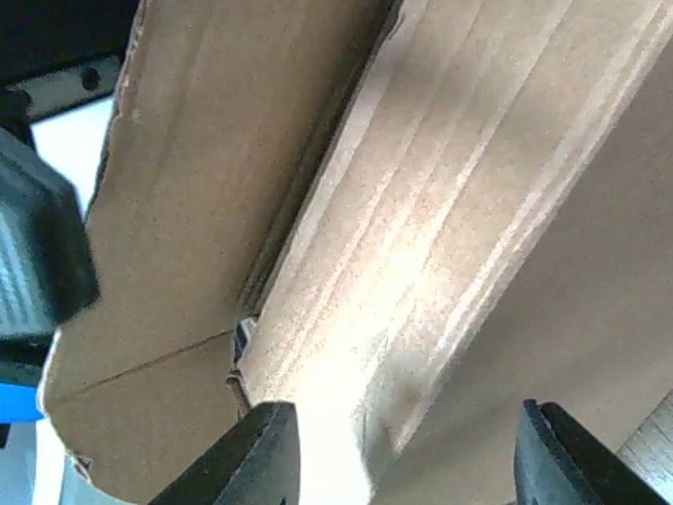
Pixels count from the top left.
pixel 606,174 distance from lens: 0.072 metres
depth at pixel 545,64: 0.074 metres
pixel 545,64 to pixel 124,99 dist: 0.061 metres
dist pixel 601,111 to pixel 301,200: 0.072 metres
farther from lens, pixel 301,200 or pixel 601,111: pixel 301,200
